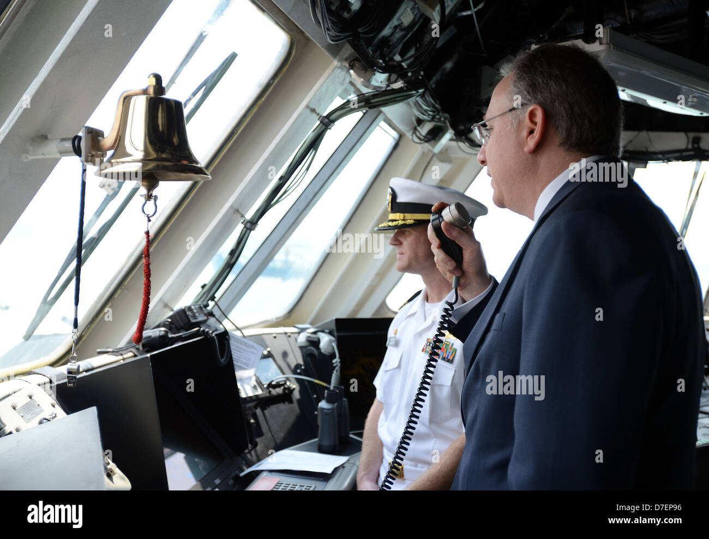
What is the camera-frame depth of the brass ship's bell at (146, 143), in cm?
123.4
